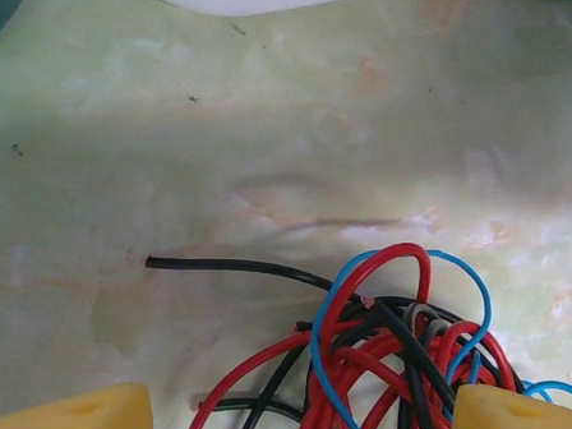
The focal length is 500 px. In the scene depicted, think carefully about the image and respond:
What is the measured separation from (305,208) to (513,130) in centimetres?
9.9

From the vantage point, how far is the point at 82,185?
0.15m

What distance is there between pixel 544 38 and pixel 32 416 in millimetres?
232

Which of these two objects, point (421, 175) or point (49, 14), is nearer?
point (49, 14)

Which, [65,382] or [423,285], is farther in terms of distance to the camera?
[423,285]

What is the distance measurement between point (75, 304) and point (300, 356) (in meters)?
0.07

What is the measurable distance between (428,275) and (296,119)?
68 mm

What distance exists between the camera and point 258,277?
159 mm

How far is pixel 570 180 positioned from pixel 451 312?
0.08m

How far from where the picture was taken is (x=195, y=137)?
15.9 cm

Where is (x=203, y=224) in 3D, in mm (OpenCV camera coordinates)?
(-25, 3, 156)

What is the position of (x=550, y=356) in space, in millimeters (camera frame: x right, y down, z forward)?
(104, 56, 192)

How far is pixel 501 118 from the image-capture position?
201mm

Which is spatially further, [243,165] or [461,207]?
[461,207]

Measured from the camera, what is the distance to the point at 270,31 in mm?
173

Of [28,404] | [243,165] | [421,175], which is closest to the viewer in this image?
[28,404]

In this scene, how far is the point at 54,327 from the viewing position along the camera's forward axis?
0.453ft

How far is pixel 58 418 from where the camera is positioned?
0.248ft

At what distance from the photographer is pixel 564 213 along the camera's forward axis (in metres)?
0.20

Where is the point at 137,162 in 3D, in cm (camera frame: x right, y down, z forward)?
(-4.5, -1.6, 15.2)

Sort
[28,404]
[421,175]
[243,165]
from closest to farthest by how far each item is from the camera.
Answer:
[28,404]
[243,165]
[421,175]

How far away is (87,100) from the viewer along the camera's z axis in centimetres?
15.0
